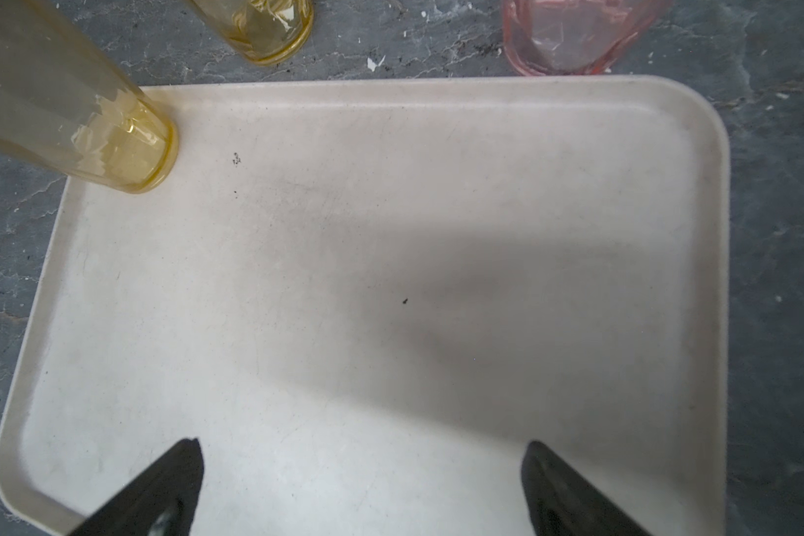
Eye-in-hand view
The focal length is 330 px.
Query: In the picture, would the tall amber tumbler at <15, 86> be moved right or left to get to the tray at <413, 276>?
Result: right
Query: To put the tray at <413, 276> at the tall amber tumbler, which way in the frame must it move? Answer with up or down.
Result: up
